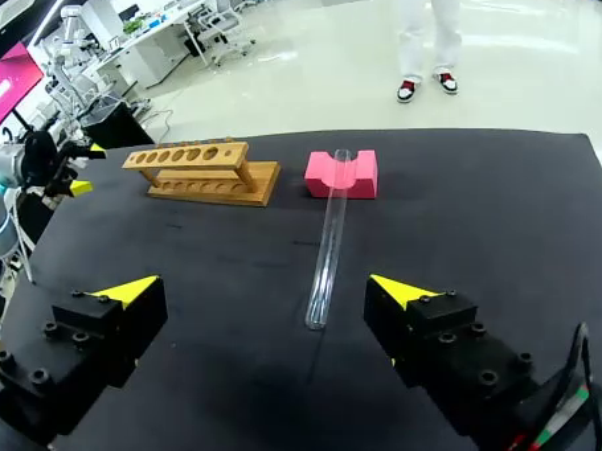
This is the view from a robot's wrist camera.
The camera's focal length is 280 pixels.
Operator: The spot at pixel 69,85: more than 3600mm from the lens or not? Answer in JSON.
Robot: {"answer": false}
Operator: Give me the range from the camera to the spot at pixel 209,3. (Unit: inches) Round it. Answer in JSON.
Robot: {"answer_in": 101}
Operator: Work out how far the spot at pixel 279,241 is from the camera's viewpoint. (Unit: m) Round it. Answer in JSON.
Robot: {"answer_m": 0.33}
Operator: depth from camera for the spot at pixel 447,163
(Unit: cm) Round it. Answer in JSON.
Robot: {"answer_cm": 31}
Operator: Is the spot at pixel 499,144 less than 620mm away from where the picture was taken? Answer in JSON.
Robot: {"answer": true}
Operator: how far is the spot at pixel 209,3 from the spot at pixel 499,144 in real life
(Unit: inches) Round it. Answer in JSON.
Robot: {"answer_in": 149}
